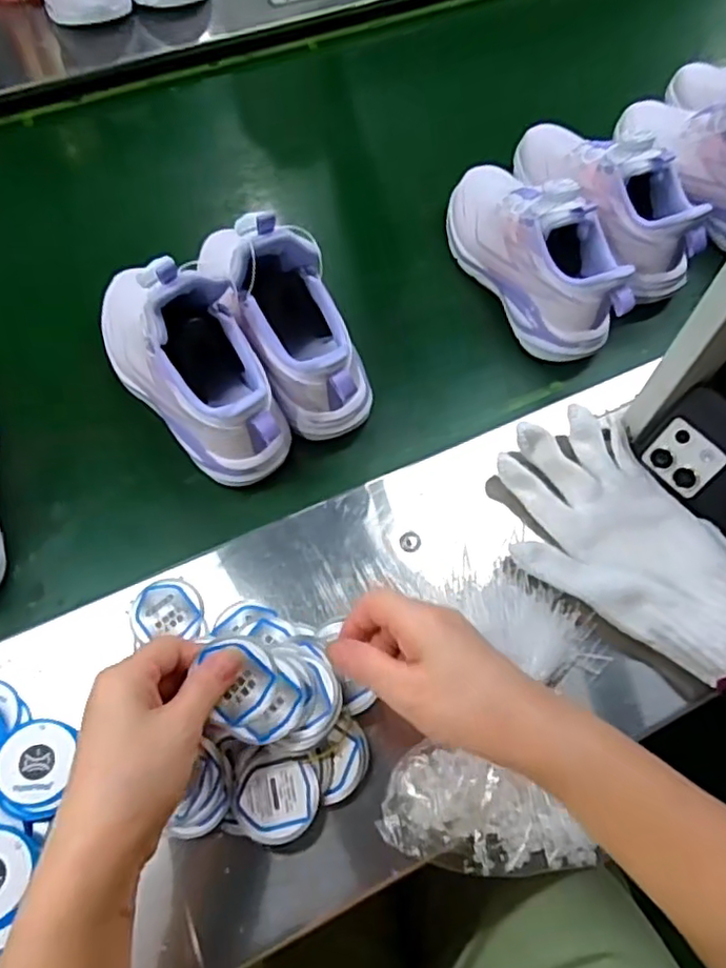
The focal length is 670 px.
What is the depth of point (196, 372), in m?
0.46
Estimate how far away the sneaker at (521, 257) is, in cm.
57.5
